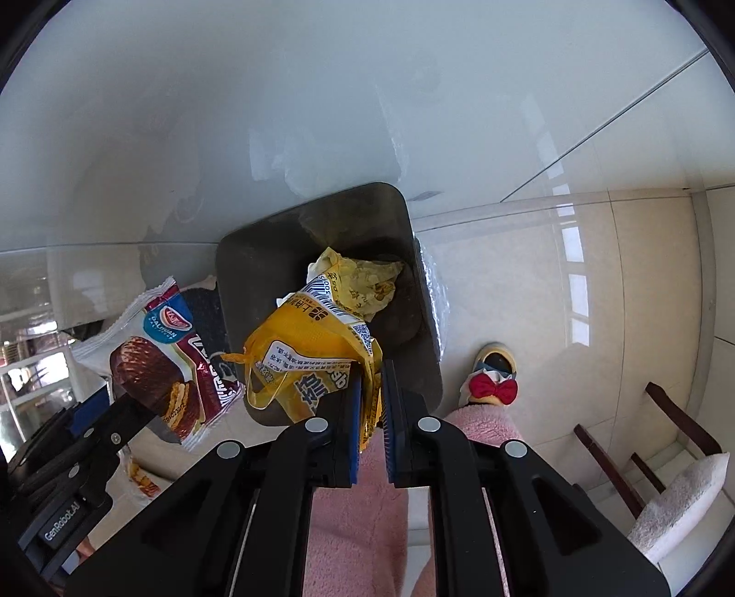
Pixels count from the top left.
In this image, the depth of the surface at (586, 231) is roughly 19.3 inches.
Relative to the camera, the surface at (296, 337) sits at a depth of 4.3 inches.
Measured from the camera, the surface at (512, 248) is 21.1 inches away.
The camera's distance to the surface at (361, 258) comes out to 16.7 inches.
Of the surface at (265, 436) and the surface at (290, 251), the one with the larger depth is the surface at (265, 436).
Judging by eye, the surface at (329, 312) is 4.4 inches from the camera.
